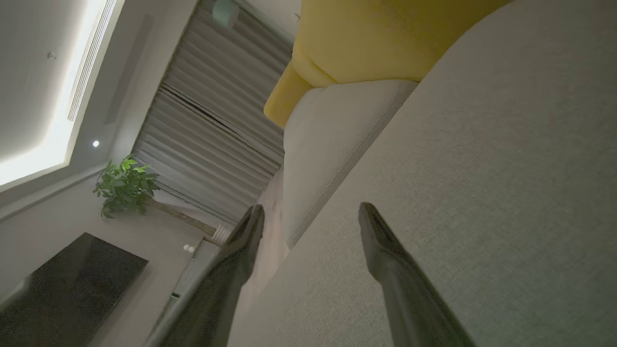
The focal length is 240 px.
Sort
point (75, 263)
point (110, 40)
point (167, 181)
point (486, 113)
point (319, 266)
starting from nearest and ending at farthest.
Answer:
point (486, 113)
point (319, 266)
point (75, 263)
point (110, 40)
point (167, 181)

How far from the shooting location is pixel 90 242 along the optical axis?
2401 mm

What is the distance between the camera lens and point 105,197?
2971mm

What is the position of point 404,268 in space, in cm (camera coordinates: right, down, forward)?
(2.9, 2.3, 7.3)

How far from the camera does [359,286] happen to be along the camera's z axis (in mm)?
246

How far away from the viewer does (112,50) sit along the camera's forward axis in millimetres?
2552

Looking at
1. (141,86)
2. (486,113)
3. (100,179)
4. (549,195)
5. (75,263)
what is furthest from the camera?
(141,86)

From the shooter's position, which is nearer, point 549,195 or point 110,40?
point 549,195

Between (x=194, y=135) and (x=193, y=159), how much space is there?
38.0cm

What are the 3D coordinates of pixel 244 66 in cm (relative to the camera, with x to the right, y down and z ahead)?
(-89.6, -174.9, 327.6)

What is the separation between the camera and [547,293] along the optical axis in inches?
5.04

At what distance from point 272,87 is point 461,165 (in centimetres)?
356.5

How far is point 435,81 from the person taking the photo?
36.3 centimetres

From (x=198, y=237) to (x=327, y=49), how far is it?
3.270 m

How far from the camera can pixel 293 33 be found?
265.4cm

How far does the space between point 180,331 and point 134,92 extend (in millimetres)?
4237

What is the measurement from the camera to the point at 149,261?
2.724 meters

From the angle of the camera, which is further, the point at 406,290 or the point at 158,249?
the point at 158,249

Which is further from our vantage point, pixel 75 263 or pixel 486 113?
pixel 75 263

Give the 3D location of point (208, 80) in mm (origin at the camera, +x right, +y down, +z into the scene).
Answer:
(-1411, -1577, 3317)

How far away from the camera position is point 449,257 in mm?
185

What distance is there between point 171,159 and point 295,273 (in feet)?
13.041

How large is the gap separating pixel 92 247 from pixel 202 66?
2583mm
